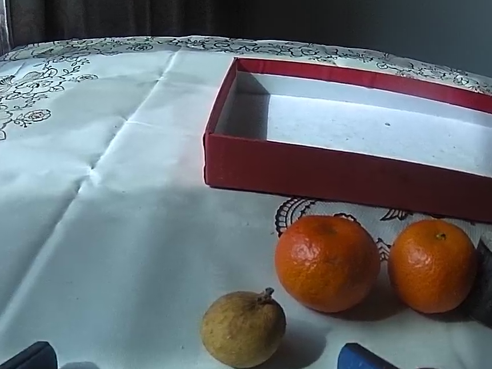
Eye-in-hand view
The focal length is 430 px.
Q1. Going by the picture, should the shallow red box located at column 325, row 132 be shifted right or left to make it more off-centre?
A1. right

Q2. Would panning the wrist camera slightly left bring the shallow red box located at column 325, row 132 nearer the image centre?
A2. no

